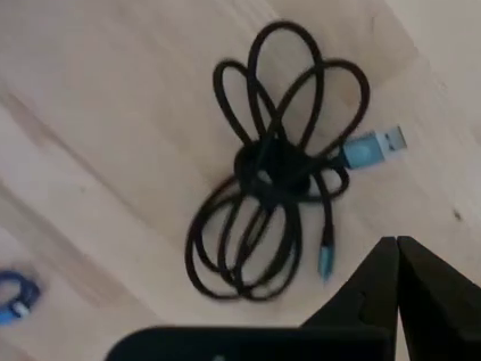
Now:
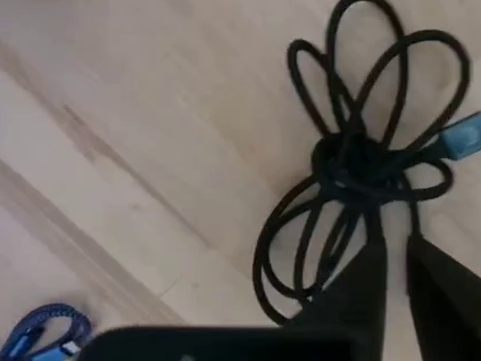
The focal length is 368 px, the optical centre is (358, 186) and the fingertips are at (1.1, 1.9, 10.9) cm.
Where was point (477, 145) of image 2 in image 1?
[369, 160]
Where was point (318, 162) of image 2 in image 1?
[239, 165]
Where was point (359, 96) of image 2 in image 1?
[279, 106]
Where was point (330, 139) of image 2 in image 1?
[250, 146]
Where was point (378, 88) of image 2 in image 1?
[296, 100]
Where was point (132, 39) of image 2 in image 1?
[75, 41]
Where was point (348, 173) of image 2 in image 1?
[267, 173]
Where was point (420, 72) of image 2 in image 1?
[333, 89]
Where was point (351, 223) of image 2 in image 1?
[266, 215]
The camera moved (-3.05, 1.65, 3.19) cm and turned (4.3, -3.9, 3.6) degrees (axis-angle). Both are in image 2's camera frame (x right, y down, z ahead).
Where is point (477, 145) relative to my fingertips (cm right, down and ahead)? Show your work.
Match in image 1: (369, 160)
Lens distortion: small
With the camera's turn undone = (369, 160) rotated by (-4.3, 3.9, -3.6) degrees = (393, 186)
Parallax in x = 393 − 477 = -84 px
Pixels from centre = 393 − 358 = 35 px
Depth = (focal length × move right − pixels from centre × move ahead) ÷ parallax = (368 × (-3.05) − 35 × 3.19) ÷ (-84) = (-1122.4 − 111.65) ÷ (-84) = -1234.05 ÷ (-84) = 14.7 cm
Right of the camera = (x − centre x) × depth ÷ focal length = (477 − 358) × 14.7 ÷ 368 = 4.8 cm
Down from the camera = (y − centre y) × depth ÷ focal length = (145 − 186) × 14.7 ÷ 368 = -1.6 cm
Offset = (right, down, depth) − fingertips = (4.8, -1.6, 14.7) − (1.1, 1.9, 10.9) = (3.7, -3.5, 3.8) cm
Is that point where the fingertips would close? no
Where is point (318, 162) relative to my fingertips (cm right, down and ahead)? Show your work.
Match in image 1: (239, 165)
Lens distortion: small
With the camera's turn undone = (239, 165) rotated by (-4.3, 3.9, -3.6) degrees = (266, 199)
Parallax in x = 266 − 318 = -52 px
Pixels from centre = 266 − 358 = -92 px
Depth = (focal length × move right − pixels from centre × move ahead) ÷ parallax = (368 × (-3.05) − (-92) × 3.19) ÷ (-52) = (-1122.4 − (-293.48)) ÷ (-52) = -828.92 ÷ (-52) = 15.9 cm
Right of the camera = (x − centre x) × depth ÷ focal length = (318 − 358) × 15.9 ÷ 368 = -1.7 cm
Down from the camera = (y − centre y) × depth ÷ focal length = (162 − 186) × 15.9 ÷ 368 = -1.0 cm
Offset = (right, down, depth) − fingertips = (-1.7, -1.0, 15.9) − (1.1, 1.9, 10.9) = (-2.8, -2.9, 5.0) cm
Is that point where the fingertips would close? no
